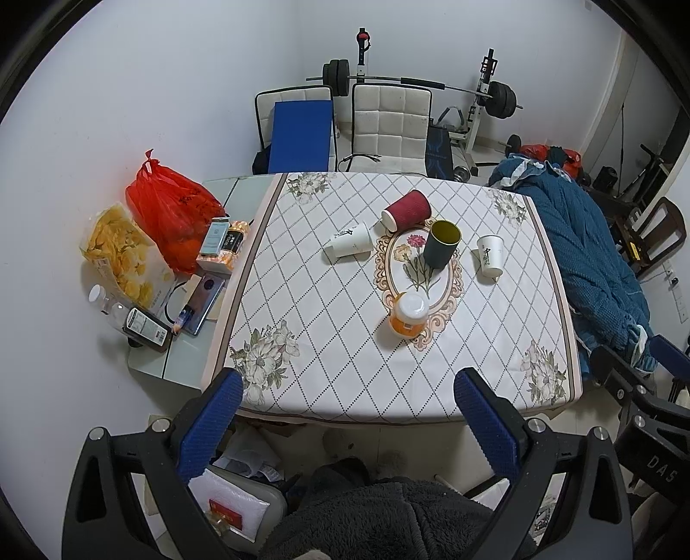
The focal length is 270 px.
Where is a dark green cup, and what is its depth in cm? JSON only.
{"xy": [441, 244], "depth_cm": 53.0}
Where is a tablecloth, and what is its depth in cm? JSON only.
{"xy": [328, 366], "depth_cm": 52.0}
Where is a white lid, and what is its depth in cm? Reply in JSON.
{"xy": [408, 313], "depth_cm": 47.2}
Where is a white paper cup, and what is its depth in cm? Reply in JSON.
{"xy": [490, 255], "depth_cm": 57.4}
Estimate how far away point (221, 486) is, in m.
0.58
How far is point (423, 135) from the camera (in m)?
1.21
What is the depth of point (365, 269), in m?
0.63
